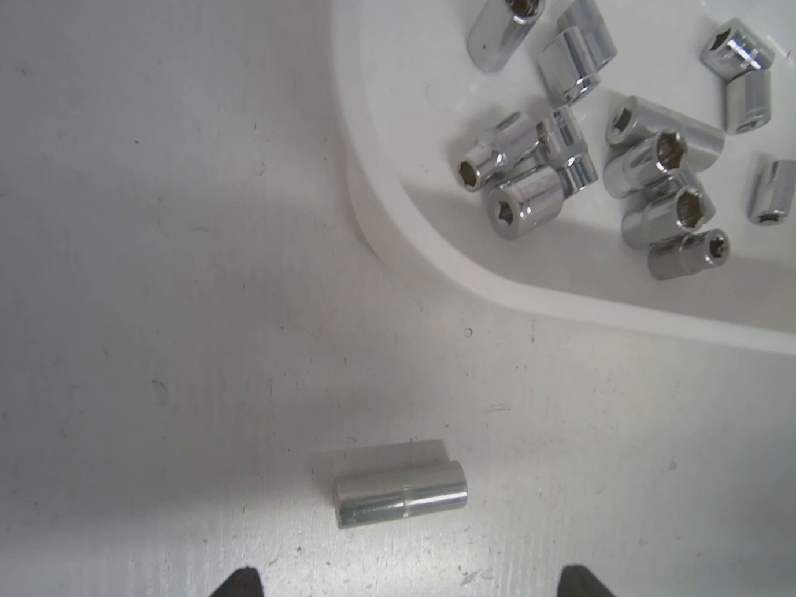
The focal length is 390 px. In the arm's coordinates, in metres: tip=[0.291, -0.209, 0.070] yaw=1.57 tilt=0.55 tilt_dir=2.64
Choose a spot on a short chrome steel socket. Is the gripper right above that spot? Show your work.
Short chrome steel socket: pixel (691, 253)
Going straight down, the gripper lands at: (351, 509)
Error right in the picture ≈ 0.145 m
Error up in the picture ≈ 0.090 m
Picture right, in the arm's axes = (cos(yaw), sin(yaw)) = (cos(1.57), sin(1.57)) = (0.001, 1.000)
Picture up, in the arm's axes = (-sin(yaw), cos(yaw)) = (-1.000, 0.001)
Move = error right × picture right + error up × picture up = 0.145 × (0.001, 1.000) + 0.090 × (-1.000, 0.001) = (-0.090, 0.145) m
Target = tip + move = (0.291, -0.209) + (-0.090, 0.145) = (0.201, -0.064) m
Distance to move = √((-0.090)² + 0.145²) = 0.171 m
Lined up (within 0.02 m)? 0.171 ≥ 0.02, so no
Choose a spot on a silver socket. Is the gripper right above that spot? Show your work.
Silver socket: pixel (776, 186)
Going straight down, the gripper lands at: (351, 509)
Error right in the picture ≈ 0.211 m
Error up in the picture ≈ 0.127 m
Picture right, in the arm's axes = (cos(yaw), sin(yaw)) = (cos(1.57), sin(1.57)) = (0.001, 1.000)
Picture up, in the arm's axes = (-sin(yaw), cos(yaw)) = (-1.000, 0.001)
Move = error right × picture right + error up × picture up = 0.211 × (0.001, 1.000) + 0.127 × (-1.000, 0.001) = (-0.127, 0.211) m
Target = tip + move = (0.291, -0.209) + (-0.127, 0.211) = (0.164, 0.002) m
Distance to move = √((-0.127)² + 0.211²) = 0.246 m
Lined up (within 0.02 m)? 0.246 ≥ 0.02, so no
